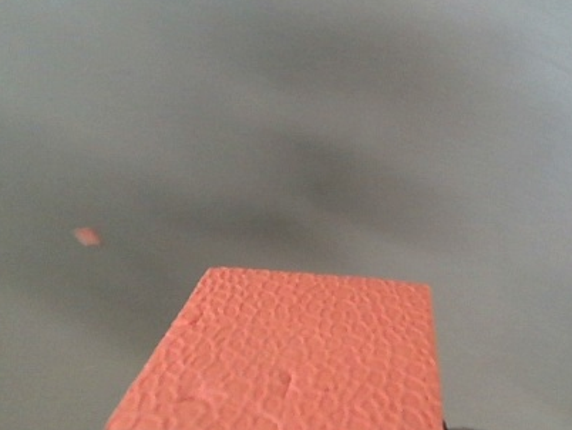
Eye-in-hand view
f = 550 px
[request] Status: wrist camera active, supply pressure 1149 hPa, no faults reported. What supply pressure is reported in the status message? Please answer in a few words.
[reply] 1149 hPa
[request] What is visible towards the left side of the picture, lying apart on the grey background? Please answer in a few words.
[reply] A small orange fleck
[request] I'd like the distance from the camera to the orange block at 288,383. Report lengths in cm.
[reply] 11.5
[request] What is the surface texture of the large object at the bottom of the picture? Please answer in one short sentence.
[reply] It has a bumpy, pebbled texture resembling leather.
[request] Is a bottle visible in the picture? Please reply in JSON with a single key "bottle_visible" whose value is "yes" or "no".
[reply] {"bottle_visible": "no"}
